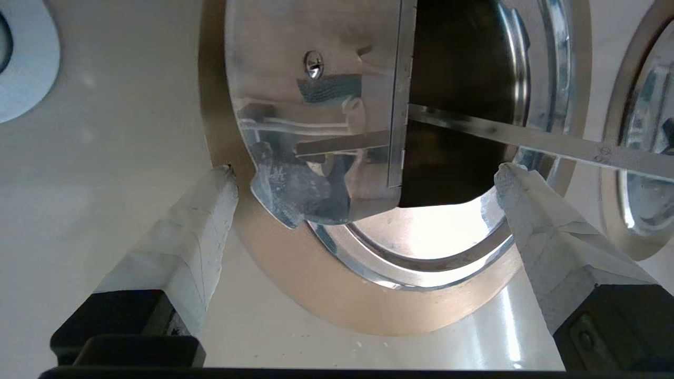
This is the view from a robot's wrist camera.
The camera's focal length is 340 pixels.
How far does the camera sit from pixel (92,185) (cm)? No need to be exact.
13
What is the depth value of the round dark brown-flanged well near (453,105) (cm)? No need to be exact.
22
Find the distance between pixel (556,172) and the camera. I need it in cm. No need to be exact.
28
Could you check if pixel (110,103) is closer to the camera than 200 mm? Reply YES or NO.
YES.
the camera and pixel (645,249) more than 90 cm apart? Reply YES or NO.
NO.
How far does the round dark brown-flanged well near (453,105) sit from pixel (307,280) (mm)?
144
